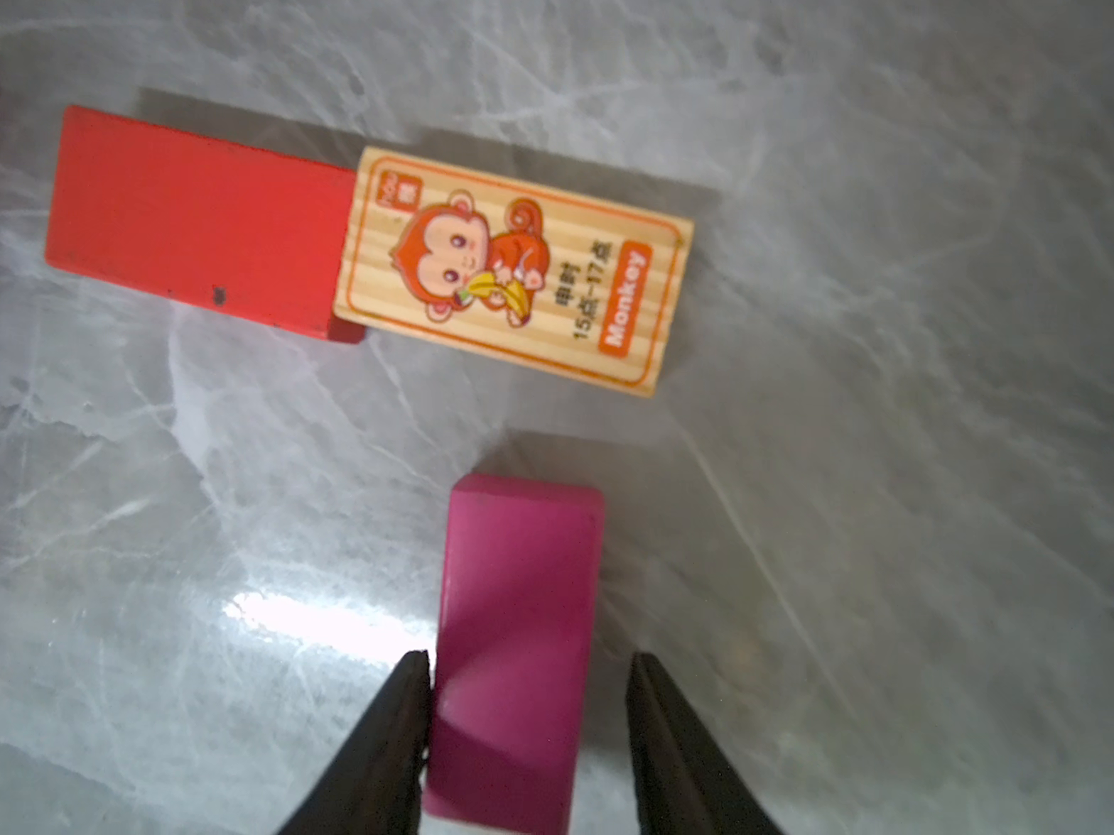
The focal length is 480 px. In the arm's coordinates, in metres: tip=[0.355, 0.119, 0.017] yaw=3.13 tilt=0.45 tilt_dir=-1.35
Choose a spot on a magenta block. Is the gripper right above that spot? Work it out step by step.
Magenta block: pixel (517, 610)
Where the gripper would land: (532, 680)
Gap right in the image ≈ -0.001 m
Gap up in the image ≈ 0.018 m
Image right, in the arm's axes = (cos(yaw), sin(yaw)) = (cos(3.13), sin(3.13)) = (-1.000, 0.012)
Image up, in the arm's axes = (-sin(yaw), cos(yaw)) = (-0.012, -1.000)
Move = gap right * image right + gap up * image up = -0.001 * (-1.000, 0.012) + 0.018 * (-0.012, -1.000) = (0.001, -0.018) m
Goal = tip + move = (0.355, 0.119) + (0.001, -0.018) = (0.356, 0.101) m
Length of the move = sqrt(0.001^2 + (-0.018)^2) = 0.018 m
Lined up (within 0.02 m)? 0.018 < 0.02, so yes
